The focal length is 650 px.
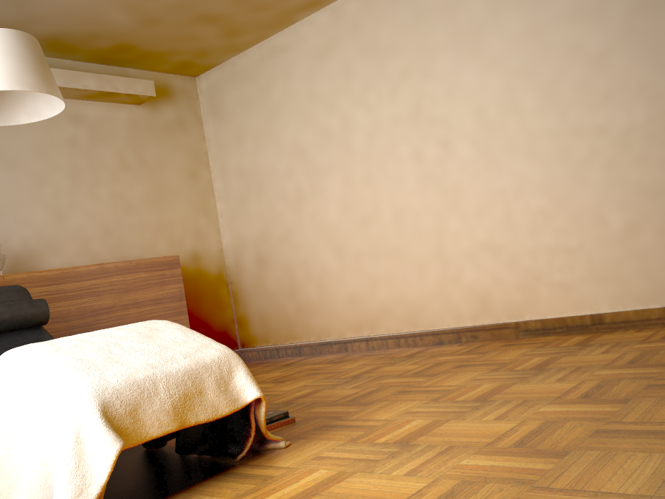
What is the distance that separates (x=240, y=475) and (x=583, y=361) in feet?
5.25

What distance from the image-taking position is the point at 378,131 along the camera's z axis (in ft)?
14.5

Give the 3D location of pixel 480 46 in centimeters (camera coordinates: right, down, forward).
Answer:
(90, -123, 388)

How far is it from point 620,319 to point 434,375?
111 cm

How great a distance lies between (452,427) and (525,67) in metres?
2.33

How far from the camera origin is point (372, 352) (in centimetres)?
449

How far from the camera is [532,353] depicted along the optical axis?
3.31 meters

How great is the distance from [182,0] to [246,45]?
1025 mm

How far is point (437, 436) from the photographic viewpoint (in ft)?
6.98

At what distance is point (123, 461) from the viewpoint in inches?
101

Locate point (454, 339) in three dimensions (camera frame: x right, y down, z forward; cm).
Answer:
(76, 56, 419)

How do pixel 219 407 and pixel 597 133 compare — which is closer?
pixel 219 407

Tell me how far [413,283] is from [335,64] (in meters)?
1.65

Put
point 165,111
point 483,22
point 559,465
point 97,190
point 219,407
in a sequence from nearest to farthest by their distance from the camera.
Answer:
point 559,465 < point 219,407 < point 483,22 < point 97,190 < point 165,111

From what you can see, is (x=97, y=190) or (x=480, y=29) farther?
(x=97, y=190)

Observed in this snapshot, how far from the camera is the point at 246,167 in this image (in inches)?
209

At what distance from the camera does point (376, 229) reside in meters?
4.50

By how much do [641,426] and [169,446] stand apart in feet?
5.73

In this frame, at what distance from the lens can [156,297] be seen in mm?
4482

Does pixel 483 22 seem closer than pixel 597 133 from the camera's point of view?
No

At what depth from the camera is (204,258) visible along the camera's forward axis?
17.7 ft

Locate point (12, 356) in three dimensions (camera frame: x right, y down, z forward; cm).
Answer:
(-102, 34, 210)

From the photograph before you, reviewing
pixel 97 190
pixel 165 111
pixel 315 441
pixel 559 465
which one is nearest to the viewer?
pixel 559 465
